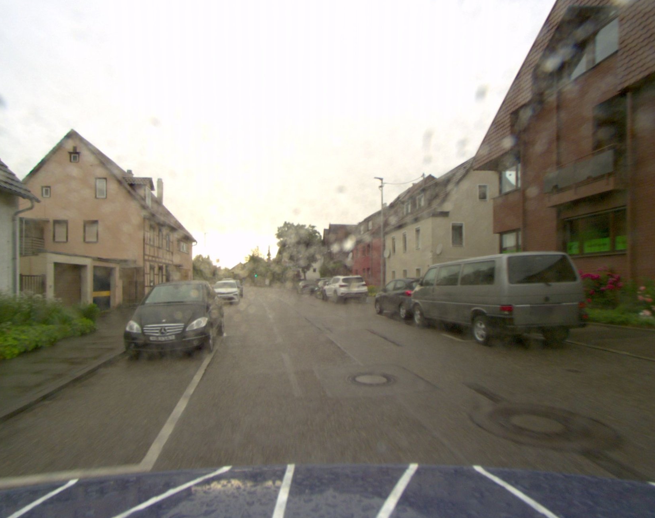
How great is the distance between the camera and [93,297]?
15.5 meters

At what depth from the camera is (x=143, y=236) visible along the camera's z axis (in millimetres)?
21979

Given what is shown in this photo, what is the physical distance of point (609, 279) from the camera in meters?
11.8

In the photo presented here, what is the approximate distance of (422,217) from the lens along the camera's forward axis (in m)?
24.7

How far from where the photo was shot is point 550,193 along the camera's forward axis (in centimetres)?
1370

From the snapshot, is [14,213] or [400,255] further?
[400,255]

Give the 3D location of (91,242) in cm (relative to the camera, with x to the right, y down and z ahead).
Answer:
(-1487, -104, 2146)

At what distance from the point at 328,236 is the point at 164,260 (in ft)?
125

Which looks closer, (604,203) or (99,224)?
(604,203)

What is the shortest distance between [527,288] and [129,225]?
22.0 metres

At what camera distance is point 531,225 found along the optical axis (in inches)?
604

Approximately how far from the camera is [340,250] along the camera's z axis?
5580 centimetres

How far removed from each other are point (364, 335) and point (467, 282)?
3.11 metres

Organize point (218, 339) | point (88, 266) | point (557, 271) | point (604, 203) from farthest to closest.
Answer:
point (88, 266) > point (604, 203) > point (218, 339) > point (557, 271)

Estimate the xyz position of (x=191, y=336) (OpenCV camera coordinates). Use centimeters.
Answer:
(-285, 161, 718)

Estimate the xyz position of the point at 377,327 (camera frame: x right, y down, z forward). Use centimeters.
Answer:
(156, 228, 1203)

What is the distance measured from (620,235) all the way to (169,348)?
1516 cm

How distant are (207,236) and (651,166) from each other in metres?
46.3

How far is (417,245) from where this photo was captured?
1023 inches

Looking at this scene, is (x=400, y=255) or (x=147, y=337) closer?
(x=147, y=337)

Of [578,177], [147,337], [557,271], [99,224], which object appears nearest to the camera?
[147,337]

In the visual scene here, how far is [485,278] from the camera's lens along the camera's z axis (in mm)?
10205

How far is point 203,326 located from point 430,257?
740 inches
